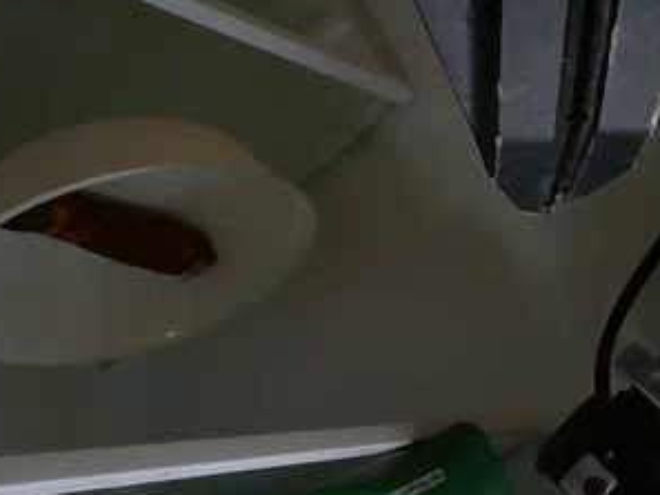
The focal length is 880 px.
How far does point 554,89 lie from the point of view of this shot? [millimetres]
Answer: Approx. 80 mm.
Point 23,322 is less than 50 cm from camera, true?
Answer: Yes.
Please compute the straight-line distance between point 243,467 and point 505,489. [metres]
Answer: Approx. 0.103 m.
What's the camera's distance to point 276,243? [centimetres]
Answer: Approx. 41.1 cm.
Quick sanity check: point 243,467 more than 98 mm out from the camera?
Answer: Yes.
